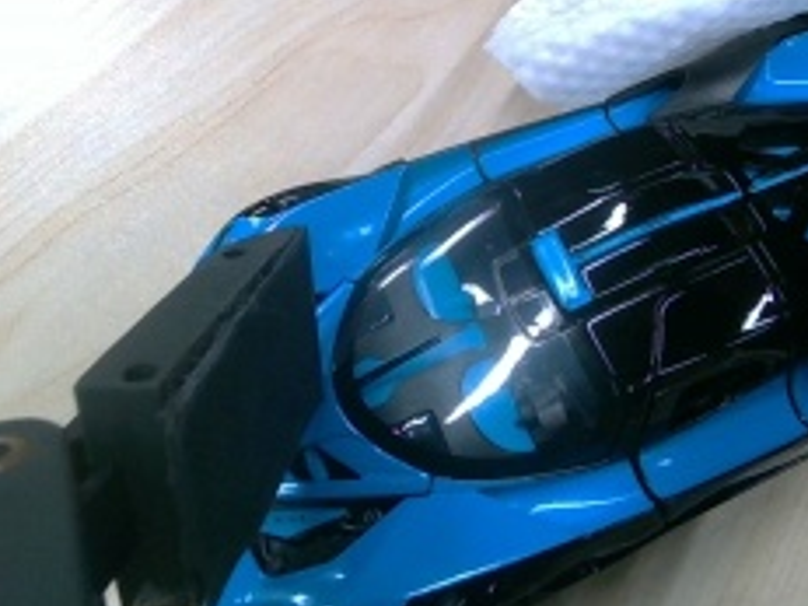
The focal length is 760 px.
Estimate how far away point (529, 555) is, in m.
0.090
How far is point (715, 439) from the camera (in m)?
0.099
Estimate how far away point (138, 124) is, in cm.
15.2
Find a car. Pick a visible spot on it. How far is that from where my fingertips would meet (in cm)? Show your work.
Where the fingertips would meet: pixel (578, 278), depth: about 11.4 cm
Car: pixel (589, 271), depth: about 9.9 cm
Ahead = object depth - fingertip depth = 9.9 - 11.4 = -1.5 cm
Right of the fingertips: about 0.0 cm
Down from the fingertips: about -0.2 cm
Distance = sqrt(ahead^2 + right^2 + down^2) = sqrt((-1.5)^2 + 0.0^2 + (-0.2)^2) = 1.5 cm
